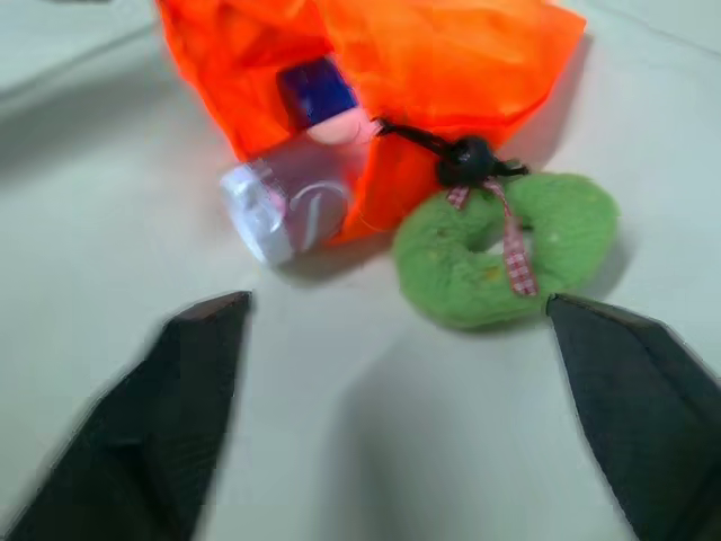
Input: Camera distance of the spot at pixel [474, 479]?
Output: approximately 4.7 in
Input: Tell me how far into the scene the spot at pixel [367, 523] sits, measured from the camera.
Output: approximately 4.5 in
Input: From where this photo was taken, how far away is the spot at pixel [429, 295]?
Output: approximately 5.7 in
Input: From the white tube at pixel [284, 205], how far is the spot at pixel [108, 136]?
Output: approximately 5.0 in
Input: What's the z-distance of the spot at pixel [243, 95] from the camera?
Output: approximately 7.5 in
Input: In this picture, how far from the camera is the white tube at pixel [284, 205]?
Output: approximately 5.8 in
